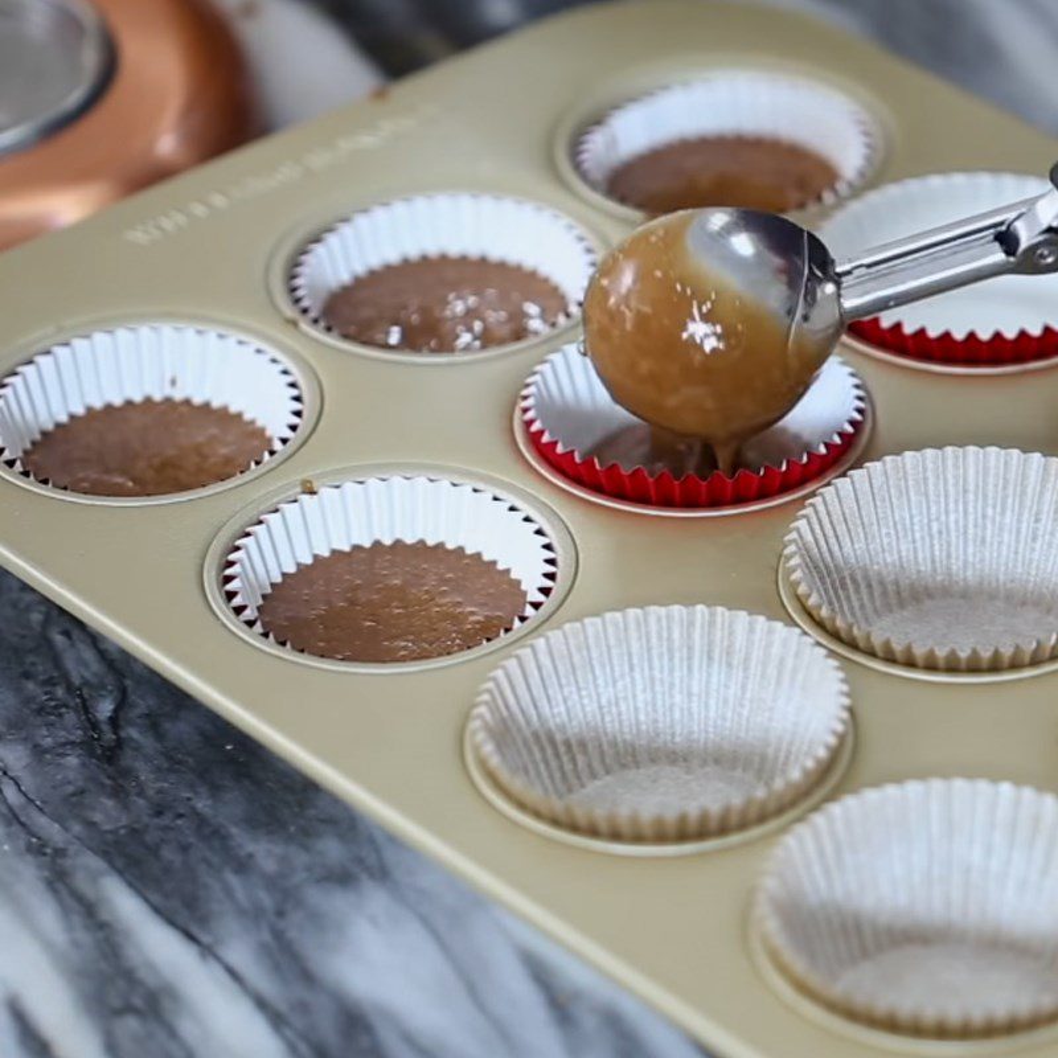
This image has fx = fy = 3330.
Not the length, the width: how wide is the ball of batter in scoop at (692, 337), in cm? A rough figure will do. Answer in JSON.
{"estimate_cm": 4}
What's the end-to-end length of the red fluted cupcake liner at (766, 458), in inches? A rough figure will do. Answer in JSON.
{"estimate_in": 3}
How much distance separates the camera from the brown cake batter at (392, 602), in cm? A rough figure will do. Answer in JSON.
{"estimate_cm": 65}
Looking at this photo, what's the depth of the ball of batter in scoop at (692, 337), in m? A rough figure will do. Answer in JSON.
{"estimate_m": 0.64}
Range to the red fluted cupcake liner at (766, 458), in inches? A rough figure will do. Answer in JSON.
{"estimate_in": 27}
